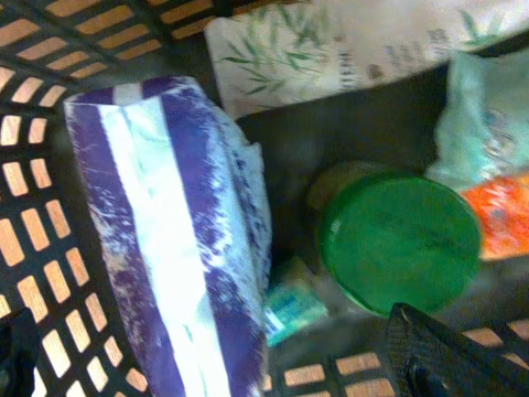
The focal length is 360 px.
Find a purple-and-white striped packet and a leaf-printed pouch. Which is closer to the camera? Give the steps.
Purple-and-white striped packet: at (175, 243), depth: about 13.3 cm
Leaf-printed pouch: at (346, 50), depth: about 18.1 cm
Depths: 13.3 < 18.1
Answer: purple-and-white striped packet
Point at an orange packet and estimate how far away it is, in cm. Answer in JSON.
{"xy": [521, 210], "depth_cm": 20.4}
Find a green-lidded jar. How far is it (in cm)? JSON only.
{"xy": [400, 245], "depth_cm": 16.0}
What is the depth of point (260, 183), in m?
0.18
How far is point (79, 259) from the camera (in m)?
0.25
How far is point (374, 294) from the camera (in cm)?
16.6
